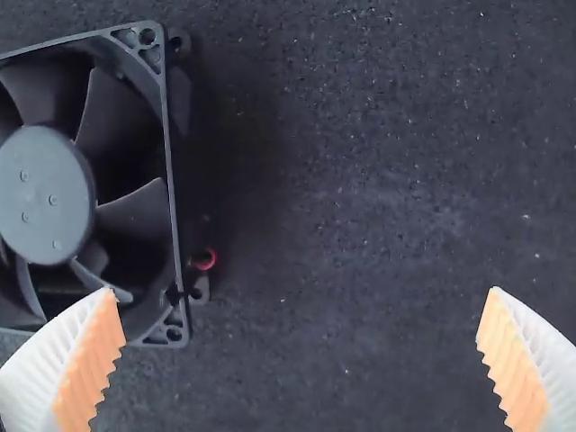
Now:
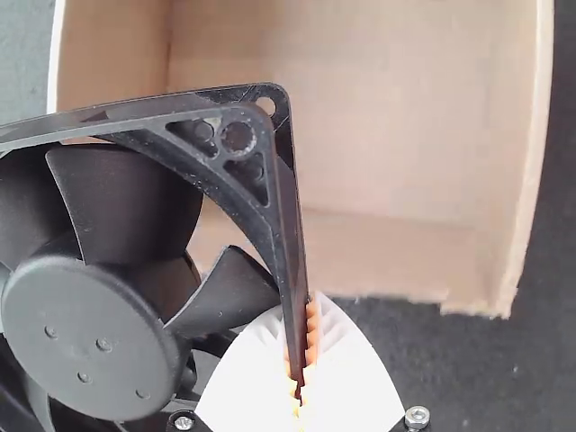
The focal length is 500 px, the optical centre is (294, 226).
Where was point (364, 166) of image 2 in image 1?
out of view
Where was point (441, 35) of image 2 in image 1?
out of view
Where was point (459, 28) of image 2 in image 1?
out of view
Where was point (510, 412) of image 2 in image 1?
out of view
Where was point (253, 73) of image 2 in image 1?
out of view
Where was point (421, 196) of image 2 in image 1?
out of view
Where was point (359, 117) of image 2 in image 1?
out of view
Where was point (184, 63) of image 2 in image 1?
out of view
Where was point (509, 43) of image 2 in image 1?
out of view
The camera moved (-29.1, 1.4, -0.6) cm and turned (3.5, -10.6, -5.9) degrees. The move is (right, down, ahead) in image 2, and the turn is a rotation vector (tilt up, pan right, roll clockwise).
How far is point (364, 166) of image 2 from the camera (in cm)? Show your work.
Match in image 1: out of view, so can't triangulate
Depth ≈ 23.3 cm
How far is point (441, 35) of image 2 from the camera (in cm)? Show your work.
Match in image 1: out of view, so can't triangulate
Depth ≈ 20.8 cm
